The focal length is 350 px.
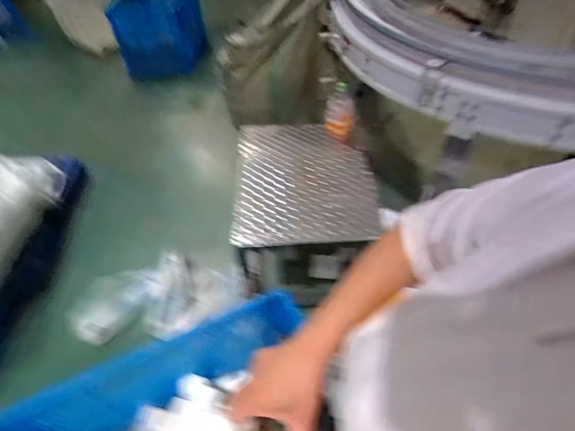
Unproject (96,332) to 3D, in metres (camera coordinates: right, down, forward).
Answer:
(-0.758, 0.462, 1.376)

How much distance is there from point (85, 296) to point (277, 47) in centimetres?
148.4

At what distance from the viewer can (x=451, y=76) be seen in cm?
113.8

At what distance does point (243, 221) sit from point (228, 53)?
3.493ft

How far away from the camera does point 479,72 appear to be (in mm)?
1118

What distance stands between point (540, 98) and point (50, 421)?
5.373 feet

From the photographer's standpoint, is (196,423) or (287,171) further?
(287,171)

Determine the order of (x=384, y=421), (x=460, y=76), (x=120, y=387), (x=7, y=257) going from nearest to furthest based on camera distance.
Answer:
(x=384, y=421) < (x=120, y=387) < (x=460, y=76) < (x=7, y=257)

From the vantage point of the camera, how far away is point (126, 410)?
3.246 ft

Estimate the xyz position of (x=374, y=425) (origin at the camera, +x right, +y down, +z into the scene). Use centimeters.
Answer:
(6.3, 15.1, 25.1)

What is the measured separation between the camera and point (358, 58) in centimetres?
137.4

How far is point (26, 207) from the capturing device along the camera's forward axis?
1.58 m

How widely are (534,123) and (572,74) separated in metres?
0.16

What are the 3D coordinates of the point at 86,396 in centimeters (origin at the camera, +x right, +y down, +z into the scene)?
(-54.1, 48.8, 93.3)

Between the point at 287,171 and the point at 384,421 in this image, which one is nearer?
the point at 384,421

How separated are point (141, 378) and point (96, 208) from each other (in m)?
1.40

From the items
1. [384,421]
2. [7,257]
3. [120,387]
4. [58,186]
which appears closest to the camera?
[384,421]

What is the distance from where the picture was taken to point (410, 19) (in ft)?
4.32

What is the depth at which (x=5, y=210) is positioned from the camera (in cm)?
145.2

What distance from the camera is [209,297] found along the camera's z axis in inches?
59.57

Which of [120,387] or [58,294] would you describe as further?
[58,294]

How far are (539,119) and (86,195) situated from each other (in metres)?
2.19

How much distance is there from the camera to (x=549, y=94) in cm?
103.8
